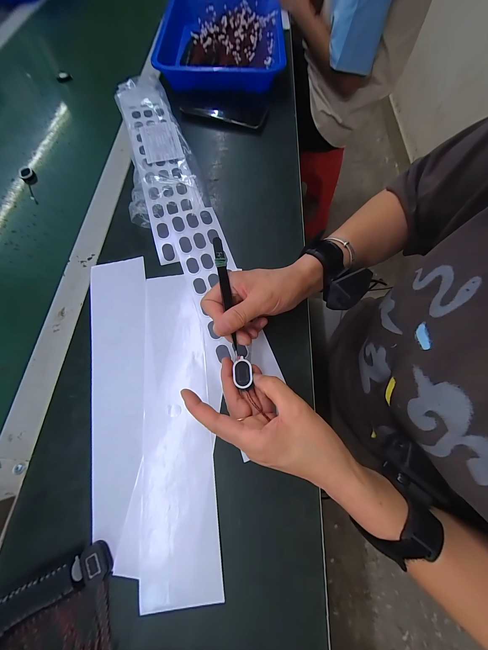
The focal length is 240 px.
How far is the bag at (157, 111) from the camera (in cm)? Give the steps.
Opposite edges: (136, 76), (149, 227)
Real size: about 27.1 cm
Size in the image = sqrt((149 - 136)^2 + (227 - 76)^2) = 152 px
Depth = focal length * real size / size in the image = 240 * 27.1 / 152 = 42.8 cm
